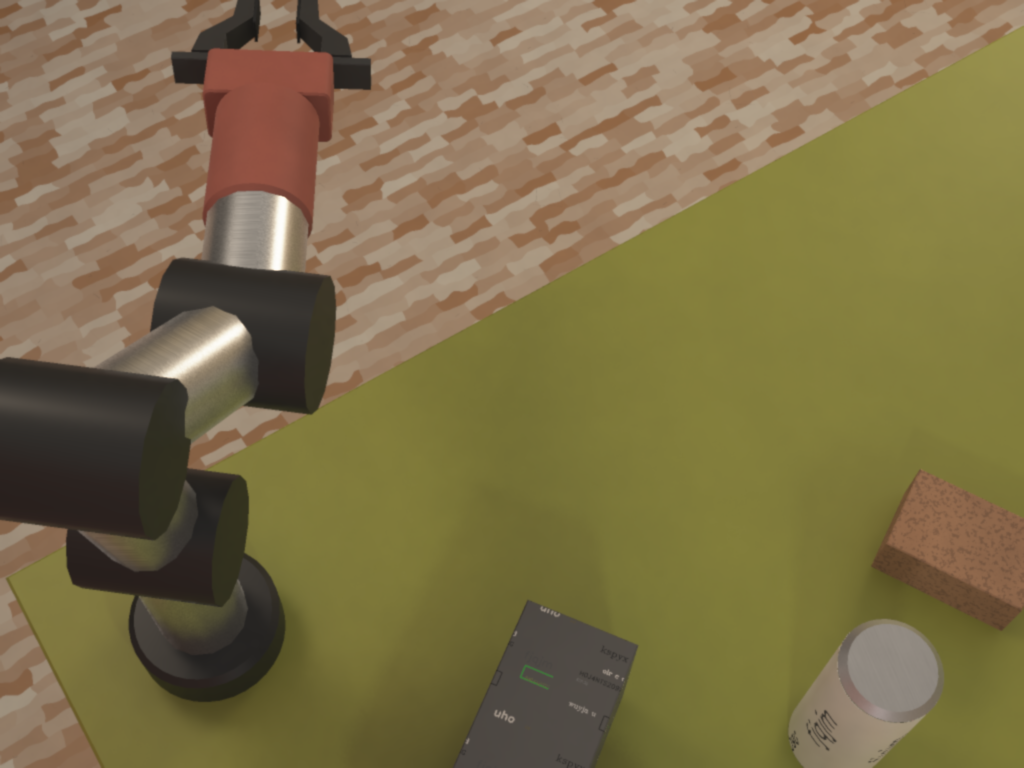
Q: which of pixel column 977, row 219 and the box near column 957, row 550 does the camera see from farther away
A: pixel column 977, row 219
Q: Let me check the distance from pixel column 628, row 687 to the can near column 866, row 697. Give it in cm. No need to be exact. Spell it out.
A: seventeen centimetres
Q: What's the camera depth reading for the can near column 866, row 697? Give it in cm. No need to be exact. Spell it out.
A: sixty-seven centimetres
Q: What's the distance to pixel column 246, row 603 from the camera position? Give it in cm. No need to be exact. Spell it out.
A: seventy-nine centimetres
Q: Pixel column 940, row 415 — depth? Give it in cm. No need to be exact. Spell it out.
A: ninety centimetres
